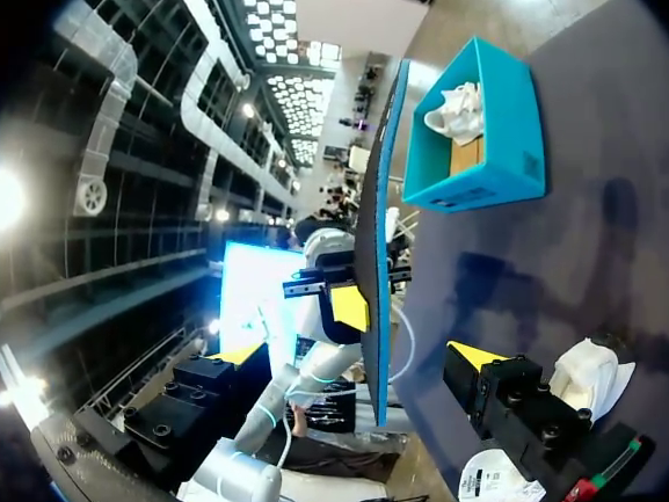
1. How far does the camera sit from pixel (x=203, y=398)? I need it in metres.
It's roughly 0.06 m from the lens.
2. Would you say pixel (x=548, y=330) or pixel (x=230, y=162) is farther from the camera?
Pixel (x=230, y=162) is the more distant one.
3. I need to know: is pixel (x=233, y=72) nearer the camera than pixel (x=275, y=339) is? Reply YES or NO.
NO
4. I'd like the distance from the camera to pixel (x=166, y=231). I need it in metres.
Approximately 4.64 m.
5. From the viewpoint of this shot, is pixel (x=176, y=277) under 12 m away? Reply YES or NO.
YES
